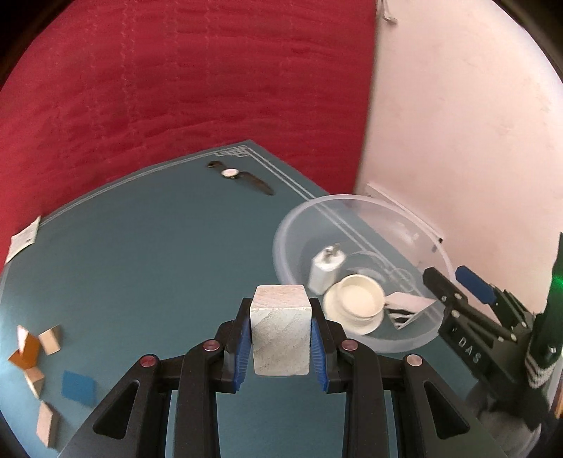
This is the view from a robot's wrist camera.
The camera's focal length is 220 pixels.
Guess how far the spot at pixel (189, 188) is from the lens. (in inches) 14.1
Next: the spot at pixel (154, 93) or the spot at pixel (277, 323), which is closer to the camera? spot at pixel (277, 323)
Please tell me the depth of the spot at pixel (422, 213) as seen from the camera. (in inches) 27.0
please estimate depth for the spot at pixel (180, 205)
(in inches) 12.7
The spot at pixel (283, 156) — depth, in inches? 24.6
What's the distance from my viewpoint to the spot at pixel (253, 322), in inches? 3.9
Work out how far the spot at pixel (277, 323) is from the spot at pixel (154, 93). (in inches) 20.8
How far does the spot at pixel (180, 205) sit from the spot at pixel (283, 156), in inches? 16.0
